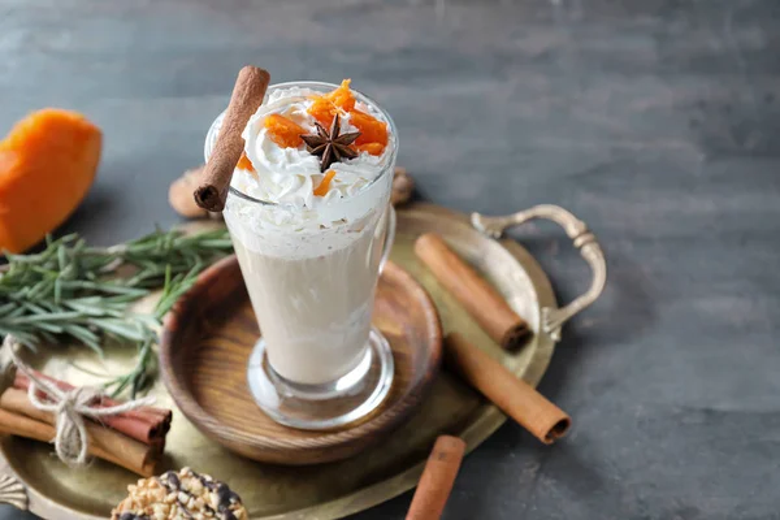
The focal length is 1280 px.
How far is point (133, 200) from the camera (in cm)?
78.3
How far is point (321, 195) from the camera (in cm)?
53.9
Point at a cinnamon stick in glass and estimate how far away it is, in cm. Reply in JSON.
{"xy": [232, 138], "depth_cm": 53.7}
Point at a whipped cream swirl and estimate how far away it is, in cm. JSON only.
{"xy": [298, 163], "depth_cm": 54.1}
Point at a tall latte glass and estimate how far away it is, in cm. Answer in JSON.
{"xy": [312, 261], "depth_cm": 57.4}
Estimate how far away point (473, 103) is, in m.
0.875
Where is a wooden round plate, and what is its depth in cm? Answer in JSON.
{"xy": [228, 350], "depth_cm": 67.9}
